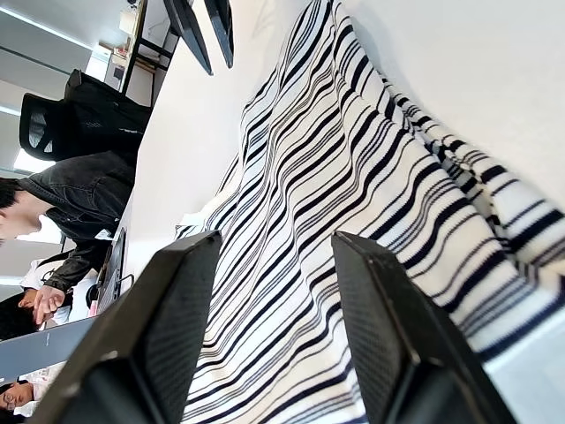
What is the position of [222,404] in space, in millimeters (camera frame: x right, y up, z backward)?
(-48, -138, -209)

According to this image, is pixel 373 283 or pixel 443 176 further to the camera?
pixel 443 176

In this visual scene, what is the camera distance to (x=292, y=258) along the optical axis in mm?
177

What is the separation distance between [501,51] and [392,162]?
5.8 centimetres

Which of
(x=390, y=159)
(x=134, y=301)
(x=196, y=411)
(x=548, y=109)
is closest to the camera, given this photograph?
(x=134, y=301)

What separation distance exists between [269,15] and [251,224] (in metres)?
0.24

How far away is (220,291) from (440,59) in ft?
0.76

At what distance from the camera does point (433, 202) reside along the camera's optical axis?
0.373 ft

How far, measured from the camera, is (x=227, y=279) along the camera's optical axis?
0.802 feet

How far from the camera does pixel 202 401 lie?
23.1 centimetres

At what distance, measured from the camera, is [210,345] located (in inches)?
9.58

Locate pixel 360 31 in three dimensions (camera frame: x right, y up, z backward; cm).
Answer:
(4.9, 12.6, -17.3)

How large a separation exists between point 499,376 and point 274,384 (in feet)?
0.41

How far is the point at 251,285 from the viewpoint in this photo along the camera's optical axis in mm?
212

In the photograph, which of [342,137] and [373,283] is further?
[342,137]

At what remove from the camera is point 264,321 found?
0.626ft

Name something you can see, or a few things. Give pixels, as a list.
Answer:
- black chair [88,107]

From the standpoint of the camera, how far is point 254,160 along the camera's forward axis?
0.805 feet
